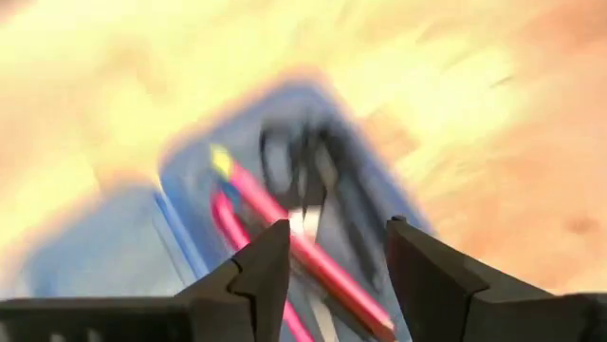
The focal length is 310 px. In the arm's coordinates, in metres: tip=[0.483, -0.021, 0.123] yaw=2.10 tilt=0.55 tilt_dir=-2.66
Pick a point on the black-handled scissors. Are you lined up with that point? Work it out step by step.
Black-handled scissors: at (303, 176)
Spot straight below the gripper: (317, 232)
Offset right in the image ~ -0.009 m
Offset up in the image ~ 0.041 m
Image right, in the arm's axes = (cos(yaw), sin(yaw)) = (cos(2.10), sin(2.10)) = (-0.505, 0.863)
Image up, in the arm's axes = (-sin(yaw), cos(yaw)) = (-0.863, -0.505)
Move = offset right * image right + offset up * image up = -0.009 * (-0.505, 0.863) + 0.041 * (-0.863, -0.505) = (-0.031, -0.028) m
New position = tip + move = (0.483, -0.021) + (-0.031, -0.028) = (0.452, -0.049) m
Distance to move = sqrt((-0.031)**2 + (-0.028)**2) = 0.042 m
Lined up (within 0.02 m)? 0.042 >= 0.02, so no
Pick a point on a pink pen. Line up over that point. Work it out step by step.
Pink pen: at (303, 256)
Spot straight below the gripper: (317, 232)
Offset right in the image ~ -0.010 m
Offset up in the image ~ -0.016 m
Image right, in the arm's axes = (cos(yaw), sin(yaw)) = (cos(2.10), sin(2.10)) = (-0.505, 0.863)
Image up, in the arm's axes = (-sin(yaw), cos(yaw)) = (-0.863, -0.505)
Move = offset right * image right + offset up * image up = -0.010 * (-0.505, 0.863) + (-0.016) * (-0.863, -0.505) = (0.019, -0.001) m
New position = tip + move = (0.483, -0.021) + (0.019, -0.001) = (0.502, -0.022) m
Distance to move = sqrt(0.019**2 + (-0.001)**2) = 0.019 m
Lined up already (within 0.02 m)? 0.019 < 0.02, so yes
